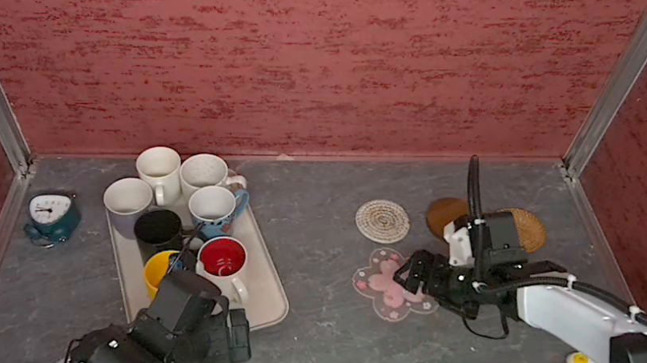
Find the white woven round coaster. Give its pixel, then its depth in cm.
(383, 222), 112.9 cm
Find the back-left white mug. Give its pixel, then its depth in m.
(126, 197), 1.078 m
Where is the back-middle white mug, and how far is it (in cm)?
(160, 166), 112.4 cm
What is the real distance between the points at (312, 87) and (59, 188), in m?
0.559
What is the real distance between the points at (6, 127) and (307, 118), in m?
0.617
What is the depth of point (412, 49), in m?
1.053
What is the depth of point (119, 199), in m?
1.077
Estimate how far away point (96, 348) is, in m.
0.572
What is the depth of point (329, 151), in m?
1.263
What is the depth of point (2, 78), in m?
1.128
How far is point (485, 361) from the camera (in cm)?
95.8
